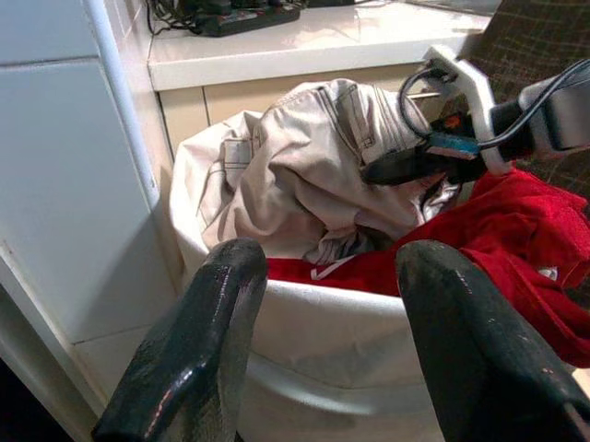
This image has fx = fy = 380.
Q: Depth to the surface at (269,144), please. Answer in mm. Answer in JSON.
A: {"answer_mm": 392}
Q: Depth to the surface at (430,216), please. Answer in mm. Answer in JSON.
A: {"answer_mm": 407}
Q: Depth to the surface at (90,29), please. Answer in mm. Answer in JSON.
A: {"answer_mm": 242}
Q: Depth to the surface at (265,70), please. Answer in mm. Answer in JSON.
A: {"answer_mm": 535}
